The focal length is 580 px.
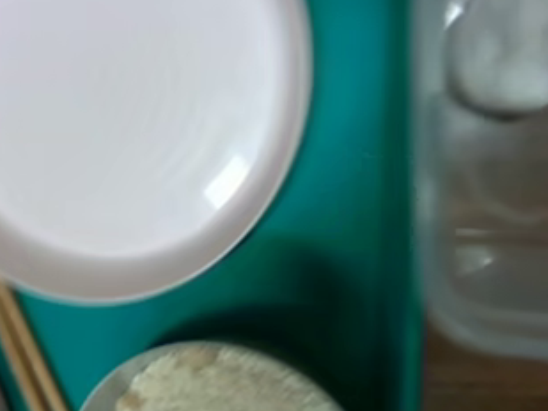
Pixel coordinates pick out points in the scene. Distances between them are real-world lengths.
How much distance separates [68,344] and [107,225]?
6.4 cm

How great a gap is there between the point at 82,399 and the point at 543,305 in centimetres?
20.4

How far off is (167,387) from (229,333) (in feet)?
0.117

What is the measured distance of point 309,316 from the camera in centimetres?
24.5

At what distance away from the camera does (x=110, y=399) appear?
0.757 feet

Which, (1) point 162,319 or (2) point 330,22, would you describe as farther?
(1) point 162,319

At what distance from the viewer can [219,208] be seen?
0.240 m

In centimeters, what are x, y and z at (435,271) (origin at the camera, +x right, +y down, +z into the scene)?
(6.3, 2.7, 23.7)

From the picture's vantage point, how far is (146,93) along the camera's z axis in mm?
243

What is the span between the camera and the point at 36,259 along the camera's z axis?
249 mm

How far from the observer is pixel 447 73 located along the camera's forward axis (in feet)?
0.747

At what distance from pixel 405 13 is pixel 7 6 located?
169mm

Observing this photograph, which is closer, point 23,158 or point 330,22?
point 330,22

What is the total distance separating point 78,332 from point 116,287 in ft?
0.133

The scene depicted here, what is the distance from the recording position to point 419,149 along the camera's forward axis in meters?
0.230

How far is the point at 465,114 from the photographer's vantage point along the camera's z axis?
22.9cm

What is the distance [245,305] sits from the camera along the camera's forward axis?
0.248 meters

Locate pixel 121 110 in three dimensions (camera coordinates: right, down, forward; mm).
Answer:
(-66, -41, 245)

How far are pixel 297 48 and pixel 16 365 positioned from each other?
194 millimetres

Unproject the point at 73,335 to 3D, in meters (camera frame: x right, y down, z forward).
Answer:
(-0.096, 0.062, 0.262)
